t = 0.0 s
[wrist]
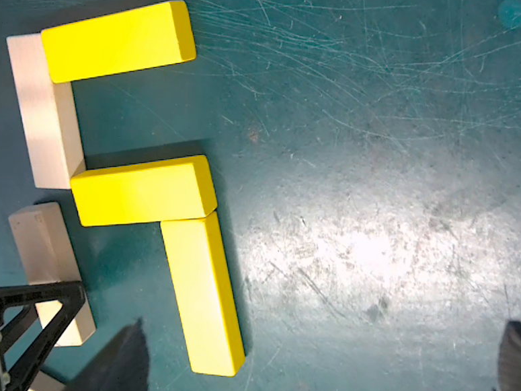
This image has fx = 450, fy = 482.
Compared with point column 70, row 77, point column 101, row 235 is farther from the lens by 0.048 metres.
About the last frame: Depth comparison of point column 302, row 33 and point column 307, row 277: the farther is point column 307, row 277.
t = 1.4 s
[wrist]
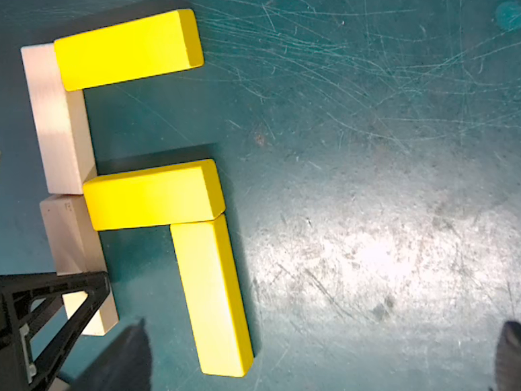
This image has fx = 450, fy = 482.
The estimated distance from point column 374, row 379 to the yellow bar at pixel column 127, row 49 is 0.219 metres.
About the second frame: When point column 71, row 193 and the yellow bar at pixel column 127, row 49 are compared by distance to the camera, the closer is the yellow bar at pixel column 127, row 49.
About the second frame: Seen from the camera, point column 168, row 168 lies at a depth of 0.270 metres.
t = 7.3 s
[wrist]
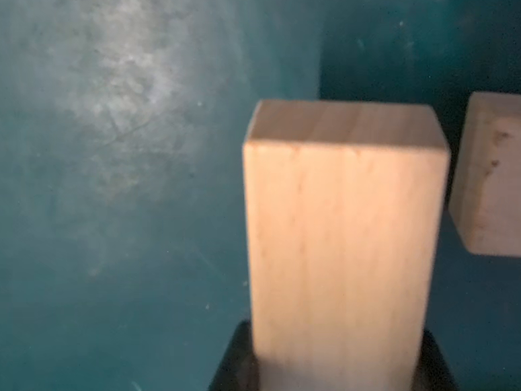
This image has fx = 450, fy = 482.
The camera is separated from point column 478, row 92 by 0.089 metres.
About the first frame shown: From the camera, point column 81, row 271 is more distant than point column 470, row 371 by 0.090 metres.
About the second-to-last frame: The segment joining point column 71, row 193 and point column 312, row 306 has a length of 0.163 metres.
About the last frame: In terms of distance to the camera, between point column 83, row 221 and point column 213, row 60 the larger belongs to point column 83, row 221.
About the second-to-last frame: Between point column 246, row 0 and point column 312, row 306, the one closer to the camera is point column 246, row 0.
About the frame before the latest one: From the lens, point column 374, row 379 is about 0.267 metres away.
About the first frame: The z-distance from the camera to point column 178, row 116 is 0.257 metres.
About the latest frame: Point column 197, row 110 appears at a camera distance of 0.101 metres.
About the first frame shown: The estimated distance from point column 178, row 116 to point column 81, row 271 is 0.132 metres.
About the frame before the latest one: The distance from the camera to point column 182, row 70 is 0.256 metres.
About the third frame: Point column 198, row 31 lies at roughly 0.093 metres from the camera.
